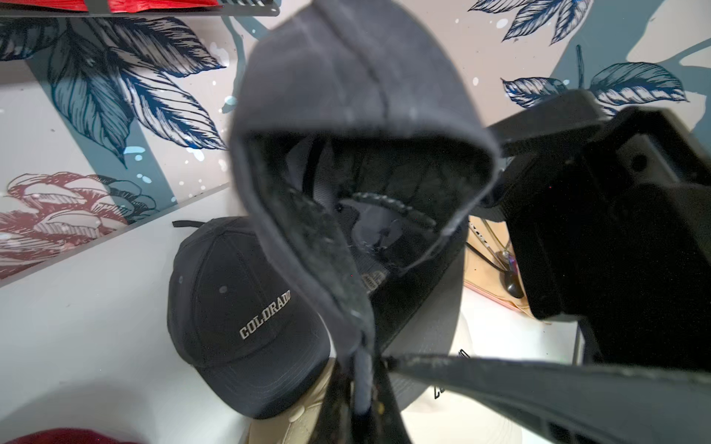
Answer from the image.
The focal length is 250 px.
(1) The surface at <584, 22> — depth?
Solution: 0.447 meters
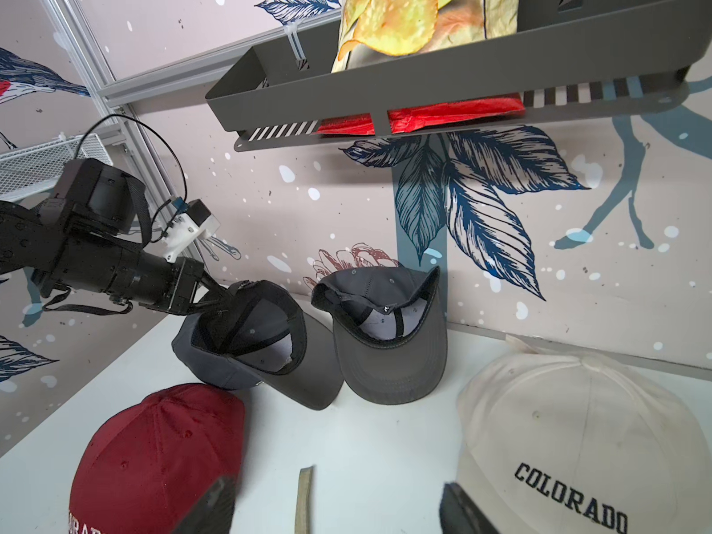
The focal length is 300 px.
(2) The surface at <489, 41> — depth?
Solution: 0.199 meters
